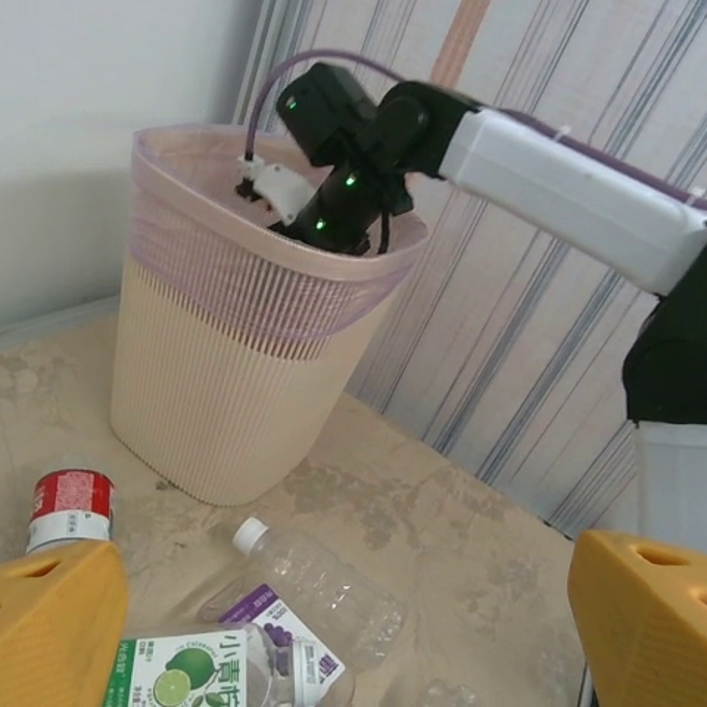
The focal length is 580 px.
Which sits closer to the frame's right border: the red-labelled bottle at (68, 508) or the lime-labelled bottle at (189, 670)?
a) the red-labelled bottle
b) the lime-labelled bottle
b
If the lime-labelled bottle at (189, 670) and the red-labelled bottle at (68, 508) were packed in a box in reverse order from how the photo shows them, which side would the lime-labelled bottle at (189, 670) be on, left or right?
a) right
b) left
b
